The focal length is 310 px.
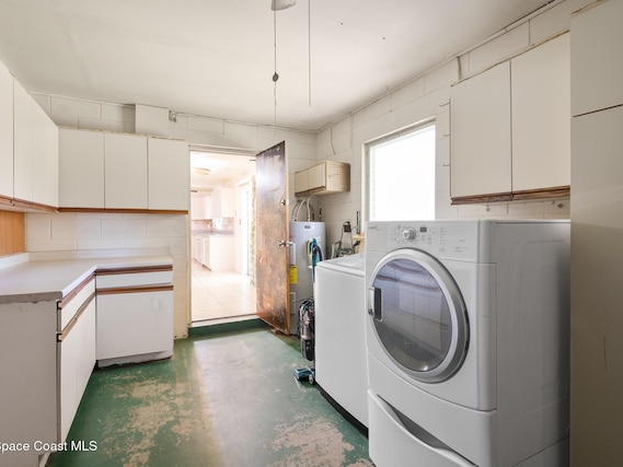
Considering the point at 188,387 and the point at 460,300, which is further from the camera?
the point at 188,387

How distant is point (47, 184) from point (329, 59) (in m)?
2.40

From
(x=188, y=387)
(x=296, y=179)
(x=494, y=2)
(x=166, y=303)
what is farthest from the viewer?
(x=296, y=179)

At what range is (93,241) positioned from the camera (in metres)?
2.91

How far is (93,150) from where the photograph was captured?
2.67m

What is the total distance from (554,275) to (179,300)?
3129mm

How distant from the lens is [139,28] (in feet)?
6.28

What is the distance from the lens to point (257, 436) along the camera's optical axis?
5.66 feet

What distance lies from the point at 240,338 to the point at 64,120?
277cm

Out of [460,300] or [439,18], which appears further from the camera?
[439,18]

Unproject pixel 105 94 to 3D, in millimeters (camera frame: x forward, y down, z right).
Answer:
(2812, -1320, -1958)

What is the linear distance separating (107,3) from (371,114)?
2323 millimetres

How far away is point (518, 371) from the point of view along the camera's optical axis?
3.73 ft

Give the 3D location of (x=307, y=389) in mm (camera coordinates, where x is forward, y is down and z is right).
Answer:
(2251, 1154, -37)

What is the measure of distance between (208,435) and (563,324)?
185 cm

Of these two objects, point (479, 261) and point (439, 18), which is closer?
point (479, 261)

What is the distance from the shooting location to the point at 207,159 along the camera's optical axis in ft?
16.2

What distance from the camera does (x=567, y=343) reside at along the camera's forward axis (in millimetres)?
1313

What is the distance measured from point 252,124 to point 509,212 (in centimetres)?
289

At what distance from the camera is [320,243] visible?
360 centimetres

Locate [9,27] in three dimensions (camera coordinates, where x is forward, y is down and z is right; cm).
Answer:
(186, -131, -192)

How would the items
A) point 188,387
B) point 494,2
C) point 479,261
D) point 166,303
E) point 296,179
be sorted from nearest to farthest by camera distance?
point 479,261, point 494,2, point 188,387, point 166,303, point 296,179

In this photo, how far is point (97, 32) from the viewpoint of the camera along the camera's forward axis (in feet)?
6.34
